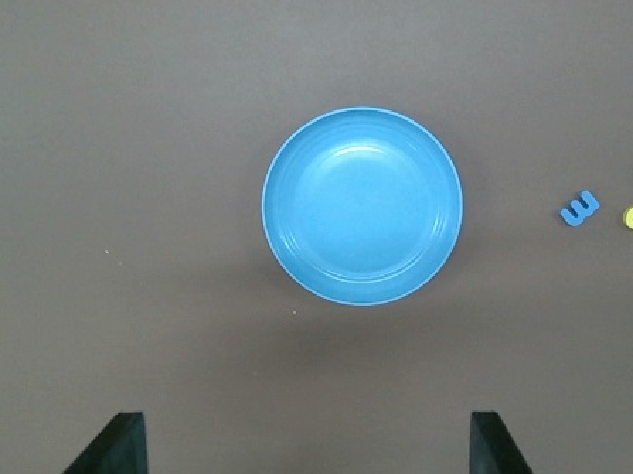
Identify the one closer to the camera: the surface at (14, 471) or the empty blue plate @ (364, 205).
The empty blue plate @ (364, 205), I think.
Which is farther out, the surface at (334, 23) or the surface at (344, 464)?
The surface at (344, 464) is the more distant one.
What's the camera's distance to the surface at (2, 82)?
Its depth is about 554 mm.
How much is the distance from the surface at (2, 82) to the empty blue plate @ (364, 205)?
382 mm
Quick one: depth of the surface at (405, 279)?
Around 557 mm.
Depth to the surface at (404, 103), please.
That's 539 mm.
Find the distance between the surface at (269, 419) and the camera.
That's 611 mm.
